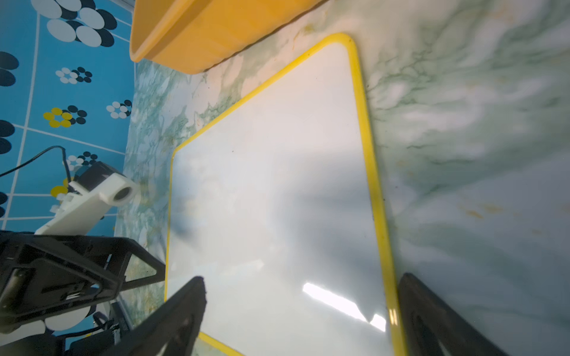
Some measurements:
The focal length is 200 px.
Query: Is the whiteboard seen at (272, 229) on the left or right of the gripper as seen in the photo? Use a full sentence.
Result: The whiteboard seen at (272, 229) lies to the gripper's left.
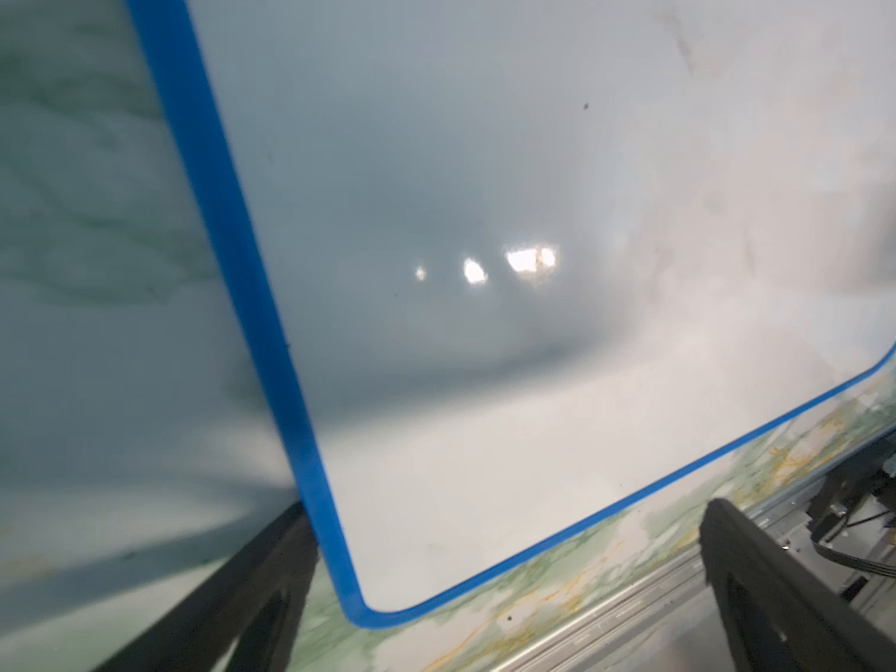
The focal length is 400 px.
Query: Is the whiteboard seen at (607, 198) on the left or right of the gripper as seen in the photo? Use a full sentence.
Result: The whiteboard seen at (607, 198) lies to the gripper's right.
